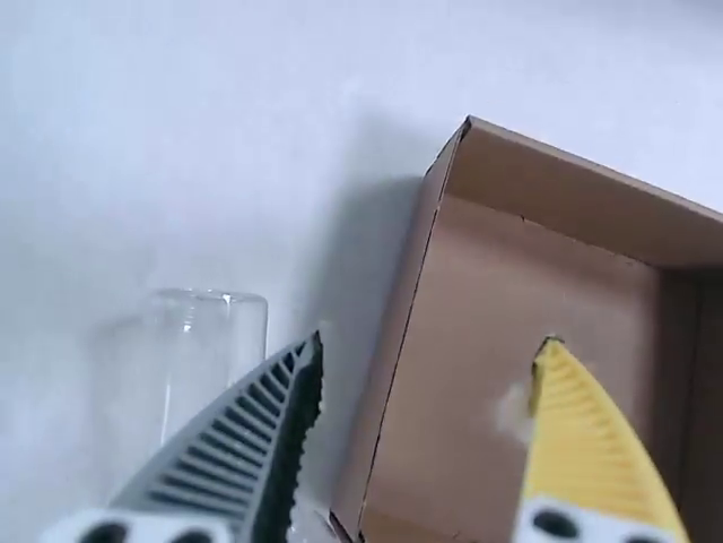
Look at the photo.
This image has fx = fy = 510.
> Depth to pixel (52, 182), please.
204 mm.
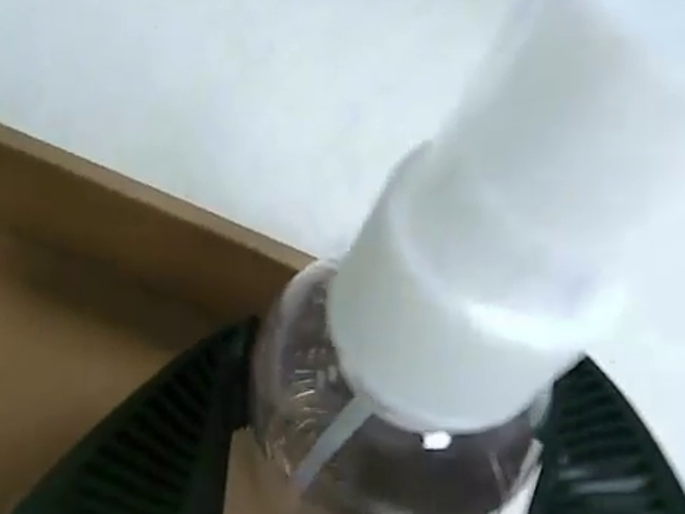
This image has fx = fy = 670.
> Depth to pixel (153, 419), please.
102 mm.
